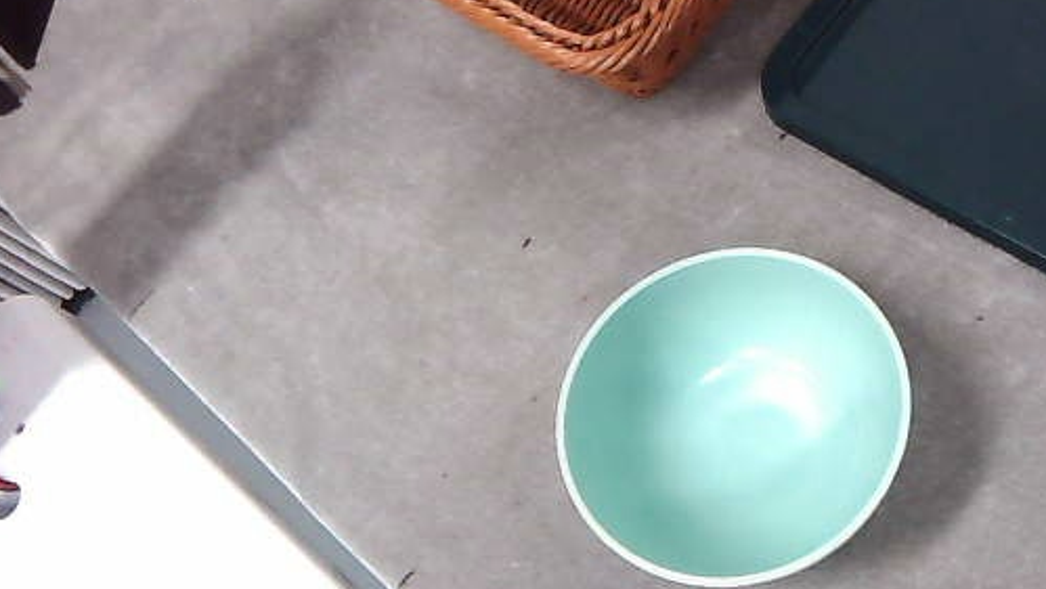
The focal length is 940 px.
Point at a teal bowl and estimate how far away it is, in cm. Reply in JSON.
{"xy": [734, 411], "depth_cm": 37.1}
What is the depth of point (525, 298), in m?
0.419
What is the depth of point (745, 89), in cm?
42.0
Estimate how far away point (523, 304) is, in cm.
41.8
